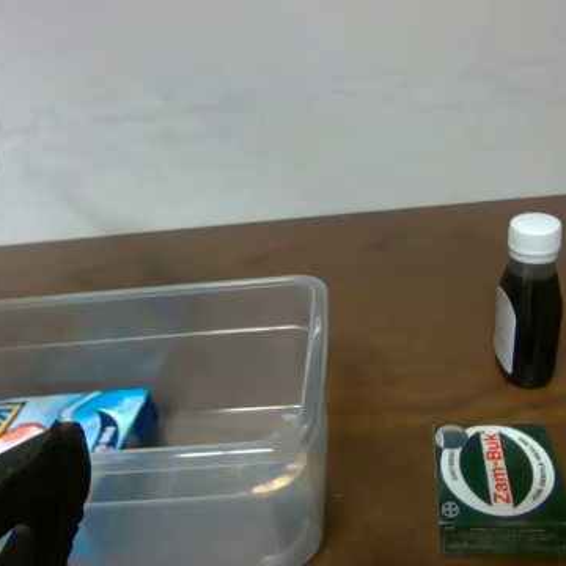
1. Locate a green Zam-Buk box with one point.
(505, 488)
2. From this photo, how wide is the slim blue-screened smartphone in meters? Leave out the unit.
Not in view
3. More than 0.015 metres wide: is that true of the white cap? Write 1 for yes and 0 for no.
1
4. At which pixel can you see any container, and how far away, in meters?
(235, 315), 0.308 metres
